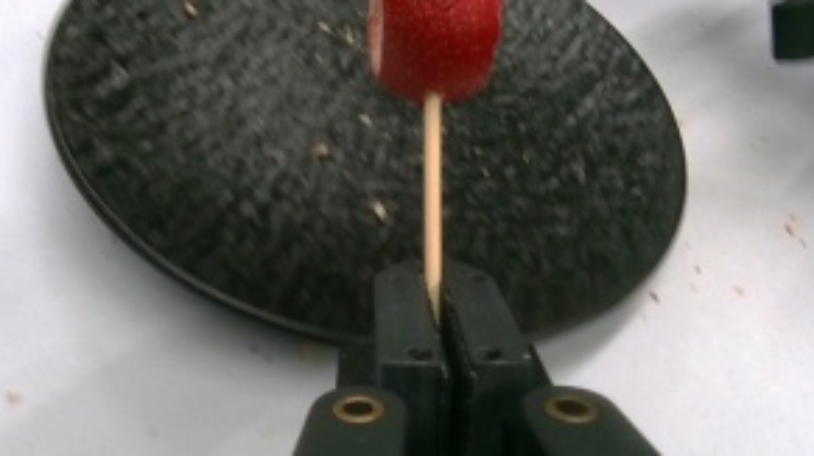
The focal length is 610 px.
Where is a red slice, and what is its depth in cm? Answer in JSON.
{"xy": [434, 20], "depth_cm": 8.7}
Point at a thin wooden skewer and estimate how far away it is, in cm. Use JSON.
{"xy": [434, 269], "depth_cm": 9.8}
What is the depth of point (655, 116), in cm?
21.8
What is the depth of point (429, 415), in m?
0.078
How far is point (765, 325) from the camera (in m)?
0.200
